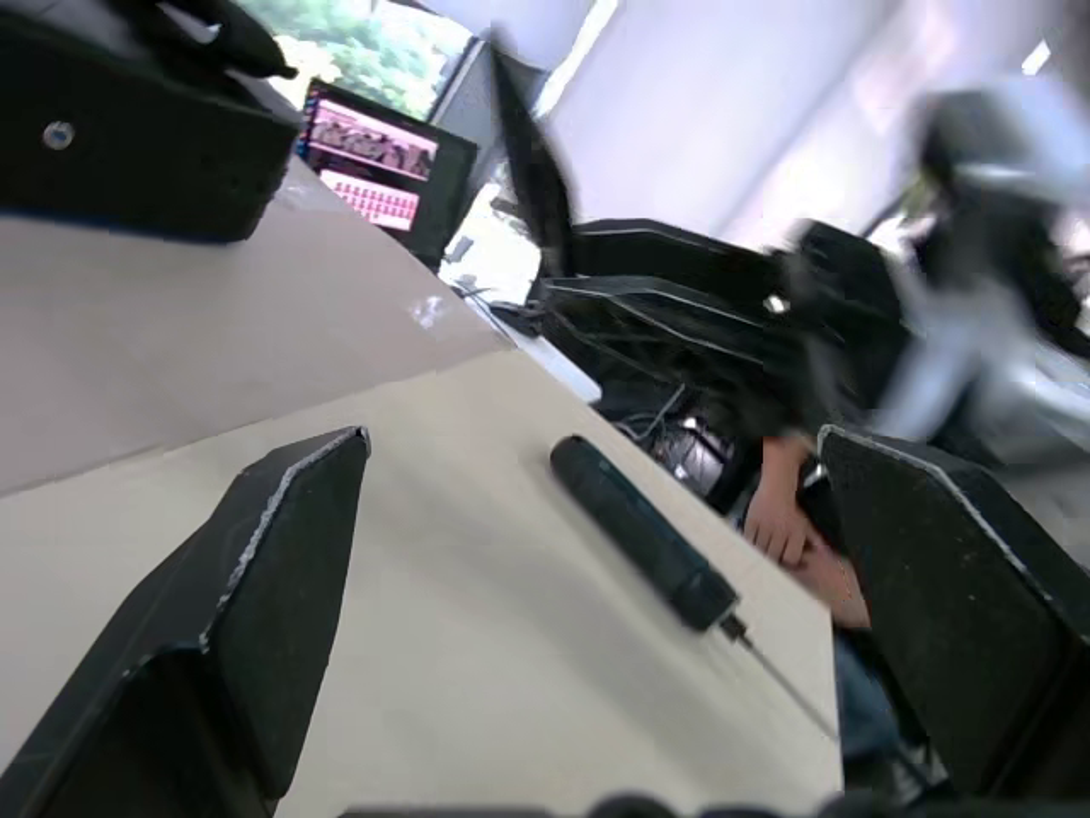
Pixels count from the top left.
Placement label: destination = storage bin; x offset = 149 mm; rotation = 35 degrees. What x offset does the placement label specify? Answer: 149 mm
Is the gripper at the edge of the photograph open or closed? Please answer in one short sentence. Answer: The gripper is open.
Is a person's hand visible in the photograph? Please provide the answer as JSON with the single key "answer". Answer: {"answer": "yes"}
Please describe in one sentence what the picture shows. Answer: A dark cylindrical tool with a thin shaft rests on a pale tabletop between two black gripper jaws, with robotic equipment, a lit screen and part of a person in the background.
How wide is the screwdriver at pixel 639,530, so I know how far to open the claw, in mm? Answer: 36 mm
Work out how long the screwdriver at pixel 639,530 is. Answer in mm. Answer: 164 mm
